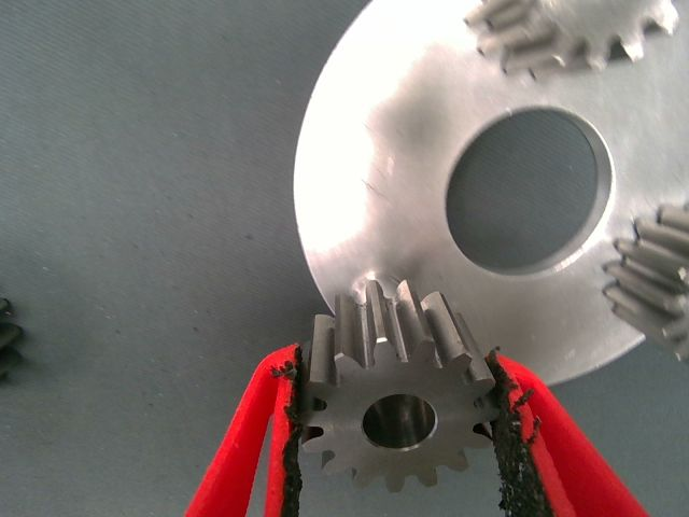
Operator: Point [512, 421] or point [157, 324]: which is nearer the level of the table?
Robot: point [157, 324]
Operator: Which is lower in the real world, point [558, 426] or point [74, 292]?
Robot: point [74, 292]
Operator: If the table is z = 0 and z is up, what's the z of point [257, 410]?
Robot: 63 millimeters
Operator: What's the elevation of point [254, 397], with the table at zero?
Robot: 61 millimeters
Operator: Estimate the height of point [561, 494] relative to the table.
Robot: 81 millimeters
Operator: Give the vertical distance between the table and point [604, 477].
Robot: 82 millimeters
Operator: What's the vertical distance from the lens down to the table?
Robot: 127 millimeters
